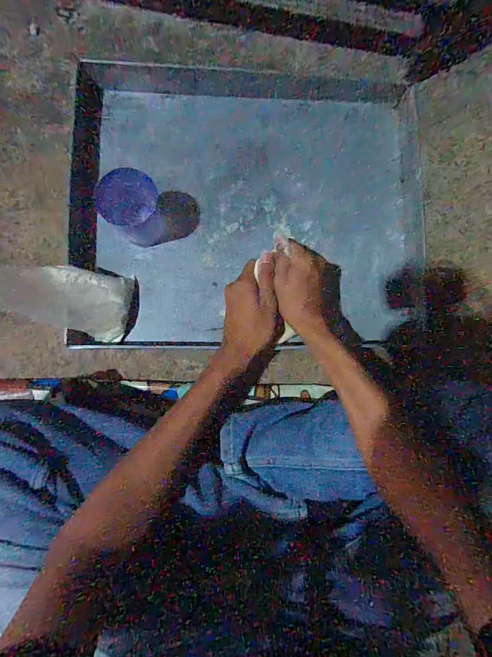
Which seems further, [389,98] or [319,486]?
[389,98]

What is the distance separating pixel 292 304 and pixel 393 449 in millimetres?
242

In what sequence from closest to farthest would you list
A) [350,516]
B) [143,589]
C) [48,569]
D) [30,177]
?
[48,569] < [143,589] < [350,516] < [30,177]

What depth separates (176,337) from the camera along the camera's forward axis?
0.517m

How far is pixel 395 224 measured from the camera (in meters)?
0.554

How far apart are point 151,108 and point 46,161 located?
183 mm

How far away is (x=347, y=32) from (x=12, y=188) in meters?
0.558

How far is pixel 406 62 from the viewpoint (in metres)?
0.523

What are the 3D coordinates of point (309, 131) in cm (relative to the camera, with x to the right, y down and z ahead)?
(10.6, -32.6, 57.2)

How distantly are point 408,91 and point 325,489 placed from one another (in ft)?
1.960

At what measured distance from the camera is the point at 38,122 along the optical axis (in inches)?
20.60

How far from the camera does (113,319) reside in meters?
0.478

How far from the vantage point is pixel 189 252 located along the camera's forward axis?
1.757 feet

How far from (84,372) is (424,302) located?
0.523 m

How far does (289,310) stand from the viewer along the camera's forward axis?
53.2 centimetres

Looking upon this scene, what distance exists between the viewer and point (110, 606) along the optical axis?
30.6cm

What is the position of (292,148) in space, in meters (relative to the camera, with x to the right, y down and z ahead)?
(0.076, -0.297, 0.569)

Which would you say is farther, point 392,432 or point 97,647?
point 392,432

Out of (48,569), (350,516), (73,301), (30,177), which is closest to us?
(48,569)

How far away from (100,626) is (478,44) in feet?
2.748

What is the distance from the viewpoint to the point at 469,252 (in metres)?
0.557

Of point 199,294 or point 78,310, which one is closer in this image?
point 78,310

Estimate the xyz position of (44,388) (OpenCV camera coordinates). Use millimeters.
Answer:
(-282, 84, 483)
